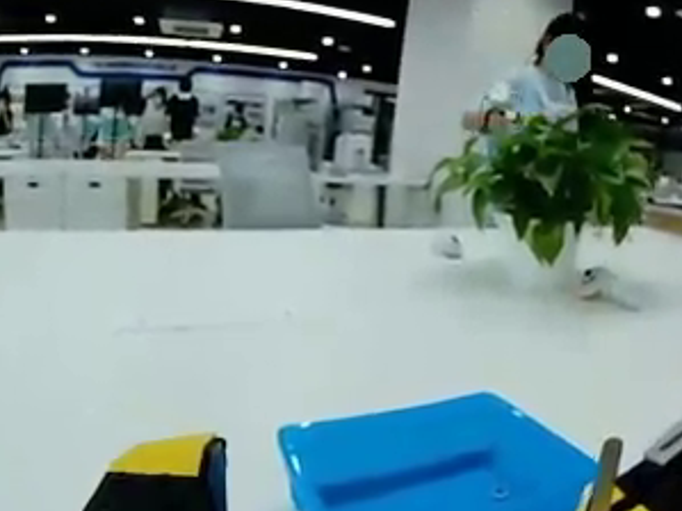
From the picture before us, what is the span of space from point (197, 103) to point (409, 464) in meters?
5.451

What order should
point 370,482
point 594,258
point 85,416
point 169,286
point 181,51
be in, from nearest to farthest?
point 370,482, point 85,416, point 169,286, point 594,258, point 181,51

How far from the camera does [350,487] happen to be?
306 mm

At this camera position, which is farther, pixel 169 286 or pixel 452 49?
pixel 452 49

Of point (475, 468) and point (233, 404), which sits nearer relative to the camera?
point (475, 468)

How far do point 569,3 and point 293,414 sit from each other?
13.094ft

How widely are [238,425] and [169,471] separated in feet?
1.033

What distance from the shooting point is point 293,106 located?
5.219 metres

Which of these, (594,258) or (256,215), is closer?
(594,258)

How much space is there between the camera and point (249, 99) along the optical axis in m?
5.207

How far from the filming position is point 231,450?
0.349m

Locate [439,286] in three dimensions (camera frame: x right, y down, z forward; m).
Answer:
(0.166, 0.054, 0.809)

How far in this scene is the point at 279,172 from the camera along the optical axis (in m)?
1.940

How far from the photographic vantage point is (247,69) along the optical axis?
17.035 ft

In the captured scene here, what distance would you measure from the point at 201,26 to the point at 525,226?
213.43 inches

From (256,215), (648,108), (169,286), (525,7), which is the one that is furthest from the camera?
(648,108)

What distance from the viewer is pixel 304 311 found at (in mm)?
663

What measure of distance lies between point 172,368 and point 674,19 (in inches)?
187.11

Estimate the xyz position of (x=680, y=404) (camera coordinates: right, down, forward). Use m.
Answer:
(0.332, 0.164, 0.383)

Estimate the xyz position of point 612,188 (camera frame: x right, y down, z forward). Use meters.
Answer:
(0.430, -0.105, 0.675)

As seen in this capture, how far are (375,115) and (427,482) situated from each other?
501.6 centimetres

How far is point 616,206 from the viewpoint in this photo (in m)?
0.705

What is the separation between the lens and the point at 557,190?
70.0cm
